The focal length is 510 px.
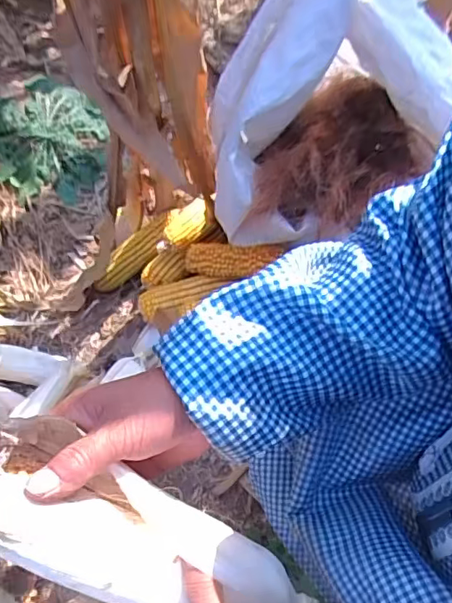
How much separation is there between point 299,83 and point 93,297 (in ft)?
1.71

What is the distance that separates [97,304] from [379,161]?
546mm

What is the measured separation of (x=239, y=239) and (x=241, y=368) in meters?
0.48

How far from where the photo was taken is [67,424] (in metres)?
0.31

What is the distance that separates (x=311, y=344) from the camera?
325 mm

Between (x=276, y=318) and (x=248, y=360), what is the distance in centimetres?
3.6

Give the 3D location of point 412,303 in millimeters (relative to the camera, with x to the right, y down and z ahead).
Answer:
(117, 7, 325)

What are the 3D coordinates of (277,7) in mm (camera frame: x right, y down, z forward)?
(60, -299, 664)

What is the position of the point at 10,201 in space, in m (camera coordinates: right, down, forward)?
(-0.414, -0.164, 1.099)

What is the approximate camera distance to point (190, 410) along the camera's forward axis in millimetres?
291

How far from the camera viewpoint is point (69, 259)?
1066 millimetres

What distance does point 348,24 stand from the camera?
62.3 centimetres

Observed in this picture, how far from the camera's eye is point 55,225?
3.567 feet

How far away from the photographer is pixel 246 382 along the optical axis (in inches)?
12.07

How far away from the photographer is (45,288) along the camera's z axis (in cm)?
102.2

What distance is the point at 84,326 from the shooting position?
0.94m
